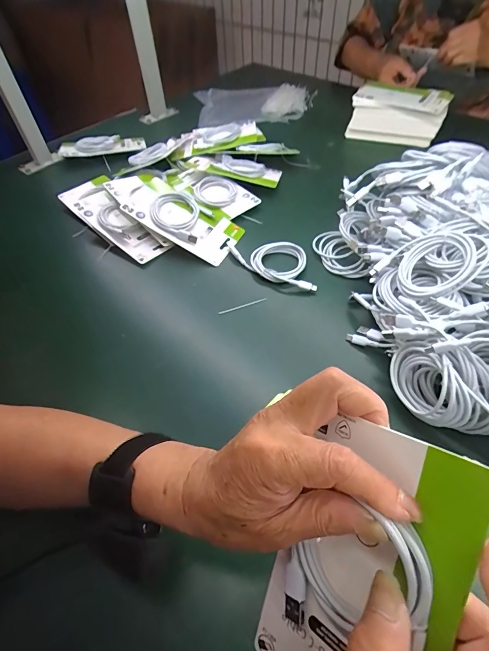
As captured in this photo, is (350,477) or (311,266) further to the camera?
(311,266)

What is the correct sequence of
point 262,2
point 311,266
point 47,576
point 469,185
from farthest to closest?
point 262,2
point 311,266
point 469,185
point 47,576

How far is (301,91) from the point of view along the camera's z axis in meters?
0.91

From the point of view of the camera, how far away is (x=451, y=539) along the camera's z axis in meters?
0.17

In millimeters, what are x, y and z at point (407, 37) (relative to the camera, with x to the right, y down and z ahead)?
(393, -692, 841)

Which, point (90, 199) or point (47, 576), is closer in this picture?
point (47, 576)

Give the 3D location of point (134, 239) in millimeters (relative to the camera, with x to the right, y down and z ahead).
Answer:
(-179, -139, 571)

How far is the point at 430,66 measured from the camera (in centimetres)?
77.8

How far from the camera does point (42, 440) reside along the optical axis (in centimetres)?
27.2

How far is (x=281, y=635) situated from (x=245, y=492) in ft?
0.38

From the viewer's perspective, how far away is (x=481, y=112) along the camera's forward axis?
87.2cm

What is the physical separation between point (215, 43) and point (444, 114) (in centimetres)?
133.8

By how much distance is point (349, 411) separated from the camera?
0.19 m

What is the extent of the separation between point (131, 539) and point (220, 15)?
192.3 cm

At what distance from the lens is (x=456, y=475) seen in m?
0.17

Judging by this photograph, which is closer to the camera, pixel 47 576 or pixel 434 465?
pixel 434 465

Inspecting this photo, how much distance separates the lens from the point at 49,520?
0.961 ft

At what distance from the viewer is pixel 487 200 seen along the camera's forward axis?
1.390ft

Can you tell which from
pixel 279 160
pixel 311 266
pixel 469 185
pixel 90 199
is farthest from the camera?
pixel 279 160

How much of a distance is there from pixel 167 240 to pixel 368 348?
0.35 metres

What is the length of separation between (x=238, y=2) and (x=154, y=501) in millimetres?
1870

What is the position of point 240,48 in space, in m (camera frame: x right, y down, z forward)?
(-0.016, -1.206, 1.532)

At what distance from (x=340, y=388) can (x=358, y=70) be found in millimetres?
1090
